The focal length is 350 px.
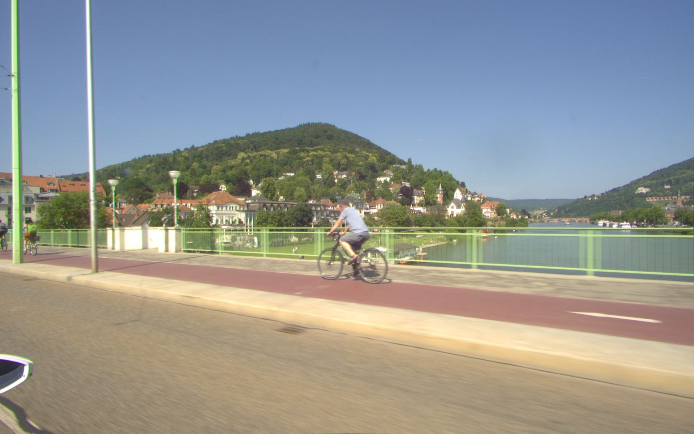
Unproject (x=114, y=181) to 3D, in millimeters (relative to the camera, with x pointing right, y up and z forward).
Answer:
(-12163, 2090, 18483)

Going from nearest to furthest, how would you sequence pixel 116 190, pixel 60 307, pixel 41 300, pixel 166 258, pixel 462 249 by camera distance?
pixel 60 307, pixel 41 300, pixel 462 249, pixel 166 258, pixel 116 190

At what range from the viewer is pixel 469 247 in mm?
9226

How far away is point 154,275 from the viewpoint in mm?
9218

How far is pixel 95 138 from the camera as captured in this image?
33.2ft

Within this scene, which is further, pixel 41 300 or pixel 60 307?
pixel 41 300

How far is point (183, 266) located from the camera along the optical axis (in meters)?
10.9

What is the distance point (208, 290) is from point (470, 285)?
536 cm

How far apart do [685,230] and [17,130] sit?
66.6ft

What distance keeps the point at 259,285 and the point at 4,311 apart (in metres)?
4.45

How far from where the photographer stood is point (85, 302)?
23.6 feet

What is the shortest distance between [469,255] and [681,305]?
4295 millimetres

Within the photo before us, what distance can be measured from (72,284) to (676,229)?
46.2ft

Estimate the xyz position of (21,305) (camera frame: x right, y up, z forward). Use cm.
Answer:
(-631, -153, 687)

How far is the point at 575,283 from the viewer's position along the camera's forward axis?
7264 millimetres

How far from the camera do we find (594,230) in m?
7.83

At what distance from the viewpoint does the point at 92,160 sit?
10.0 meters

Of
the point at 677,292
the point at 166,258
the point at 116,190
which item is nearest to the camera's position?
the point at 677,292

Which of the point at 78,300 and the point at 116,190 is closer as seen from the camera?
the point at 78,300

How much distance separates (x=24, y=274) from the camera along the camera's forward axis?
11234 millimetres

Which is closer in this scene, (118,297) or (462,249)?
(118,297)

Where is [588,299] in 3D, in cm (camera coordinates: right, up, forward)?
(404, -121, 594)

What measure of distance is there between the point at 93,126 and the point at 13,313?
5.79 metres
